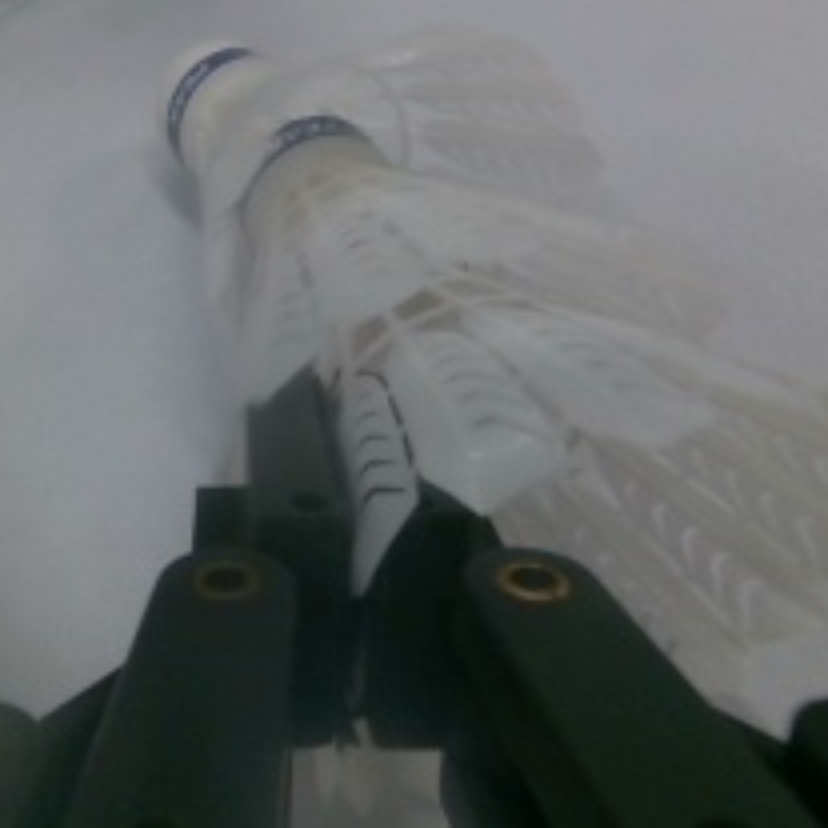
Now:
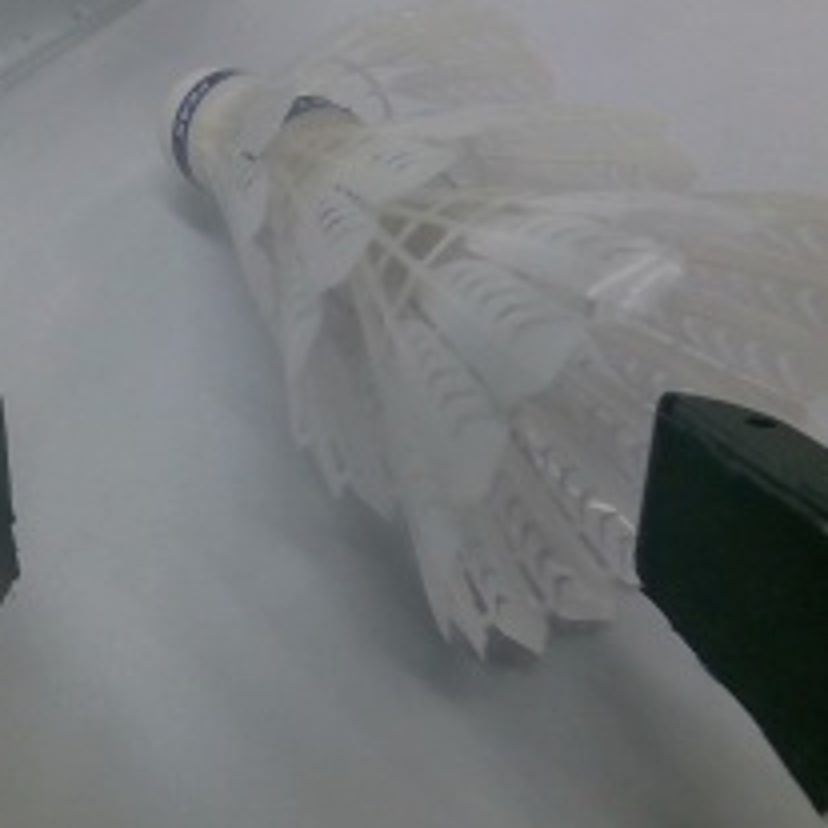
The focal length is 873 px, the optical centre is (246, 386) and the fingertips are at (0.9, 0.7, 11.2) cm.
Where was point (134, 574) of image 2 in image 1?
[59, 580]
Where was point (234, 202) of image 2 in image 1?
[224, 201]
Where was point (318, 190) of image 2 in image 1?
[309, 236]
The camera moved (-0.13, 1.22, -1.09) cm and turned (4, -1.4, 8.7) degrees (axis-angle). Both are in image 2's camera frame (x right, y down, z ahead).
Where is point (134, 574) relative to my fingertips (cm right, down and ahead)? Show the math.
In image 1: (59, 580)
Lens distortion: small
Corrected for the turn = (59, 580) rotated by (-4, 1.4, -8.7) degrees = (114, 669)
Shift in y = 669 - 574 = 95 px
Pixels from centre = 669 - 386 = 283 px
Depth = (focal length × move down - pixels from centre × move ahead) / shift = (873 × 1.22 - 283 × (-1.09)) / 95 = (1065.06 - (-308.47)) / 95 = 1373.53 / 95 = 14.5 cm
Right of the camera = (x - centre x) × depth / focal length = (134 - 246) × 14.5 / 873 = -1.9 cm
Down from the camera = (y - centre y) × depth / focal length = (574 - 386) × 14.5 / 873 = 3.1 cm
From the fingertips = (right, down, depth) - fingertips = (-1.9, 3.1, 14.5) - (0.9, 0.7, 11.2) = (-2.8, 2.4, 3.3) cm
Between the fingers? no
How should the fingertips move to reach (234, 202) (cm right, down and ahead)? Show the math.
In image 1: (224, 201)
Lens distortion: small
Corrected for the turn = (224, 201) rotated by (-4, 1.4, -8.7) degrees = (223, 267)
Shift in y = 267 - 202 = 65 px
Pixels from centre = 267 - 386 = -119 px
Depth = (focal length × move down - pixels from centre × move ahead) / shift = (873 × 1.22 - (-119) × (-1.09)) / 65 = (1065.06 - 129.71) / 65 = 935.35 / 65 = 14.4 cm
Right of the camera = (x - centre x) × depth / focal length = (234 - 246) × 14.4 / 873 = -0.2 cm
Down from the camera = (y - centre y) × depth / focal length = (202 - 386) × 14.4 / 873 = -3.0 cm
From the fingertips = (right, down, depth) - fingertips = (-0.2, -3.0, 14.4) - (0.9, 0.7, 11.2) = (-1.1, -3.7, 3.2) cm
Between the fingers? no
